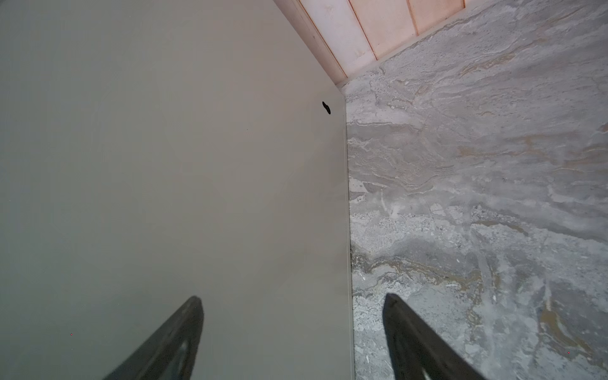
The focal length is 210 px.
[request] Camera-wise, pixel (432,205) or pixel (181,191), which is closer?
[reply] Pixel (181,191)
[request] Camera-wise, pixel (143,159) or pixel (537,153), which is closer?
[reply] Pixel (143,159)
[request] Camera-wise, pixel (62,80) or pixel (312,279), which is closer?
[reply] Pixel (62,80)
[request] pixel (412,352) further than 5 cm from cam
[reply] Yes
